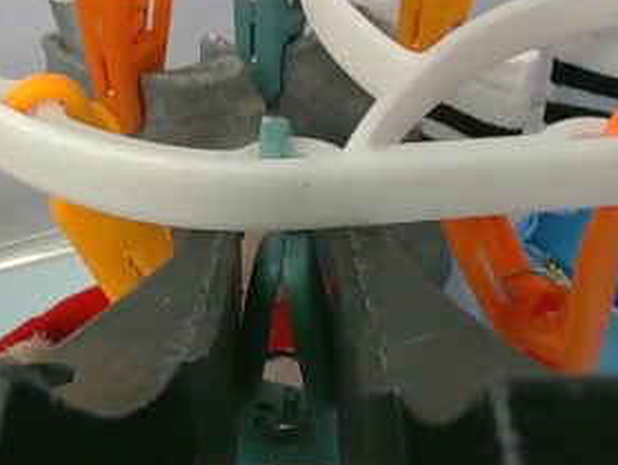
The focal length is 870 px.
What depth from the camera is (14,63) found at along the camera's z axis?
0.608 m

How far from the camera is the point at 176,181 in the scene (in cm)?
12.3

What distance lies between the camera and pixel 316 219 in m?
0.123

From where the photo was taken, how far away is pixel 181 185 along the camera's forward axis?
0.123 meters

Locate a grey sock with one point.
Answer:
(203, 101)

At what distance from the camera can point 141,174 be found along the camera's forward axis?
4.91 inches

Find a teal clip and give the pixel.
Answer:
(294, 365)
